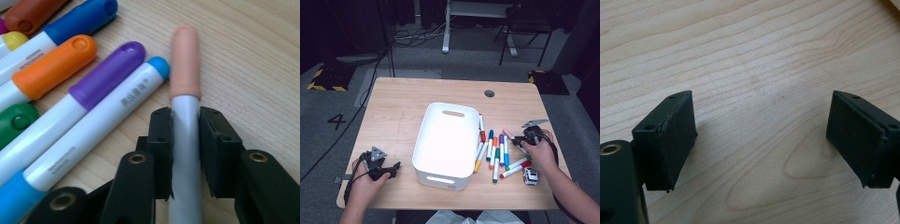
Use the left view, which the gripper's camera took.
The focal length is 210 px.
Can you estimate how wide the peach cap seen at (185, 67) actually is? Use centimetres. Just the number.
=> 1.5
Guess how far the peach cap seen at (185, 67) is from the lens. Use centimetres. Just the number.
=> 9.9
